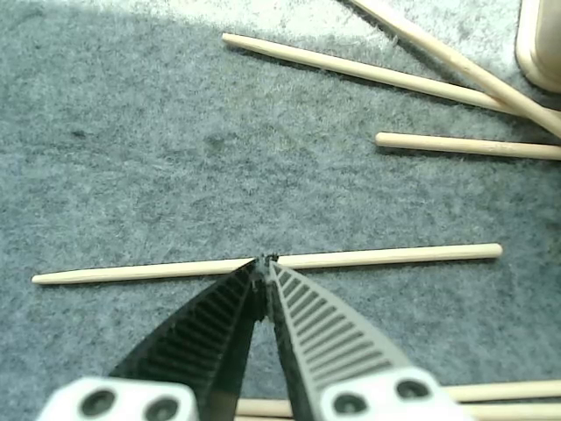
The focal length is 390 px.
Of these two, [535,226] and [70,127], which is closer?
[535,226]

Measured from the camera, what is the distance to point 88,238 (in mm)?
172

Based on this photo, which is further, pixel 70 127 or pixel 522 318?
pixel 70 127

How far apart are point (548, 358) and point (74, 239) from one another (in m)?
0.199

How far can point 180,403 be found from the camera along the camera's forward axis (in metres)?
0.068

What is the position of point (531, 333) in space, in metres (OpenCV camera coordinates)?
(0.098, 0.048, 0.154)

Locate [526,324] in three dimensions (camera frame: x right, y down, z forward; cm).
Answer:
(9.6, 4.5, 15.5)

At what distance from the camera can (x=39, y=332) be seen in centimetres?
16.8

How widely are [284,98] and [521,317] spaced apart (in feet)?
0.431

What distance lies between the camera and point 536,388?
0.490ft

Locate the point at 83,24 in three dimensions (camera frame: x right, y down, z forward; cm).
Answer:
(-9.3, -8.8, 18.6)

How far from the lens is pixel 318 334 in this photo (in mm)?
91

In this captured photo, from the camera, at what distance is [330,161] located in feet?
0.553

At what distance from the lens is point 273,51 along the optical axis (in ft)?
0.571

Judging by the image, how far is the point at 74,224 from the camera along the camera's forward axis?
0.569 ft

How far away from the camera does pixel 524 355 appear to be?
0.153 m

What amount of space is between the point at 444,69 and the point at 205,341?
5.84 inches

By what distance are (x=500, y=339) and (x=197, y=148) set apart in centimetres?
14.6

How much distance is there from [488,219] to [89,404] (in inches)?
5.98

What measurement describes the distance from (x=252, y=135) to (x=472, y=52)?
0.101m
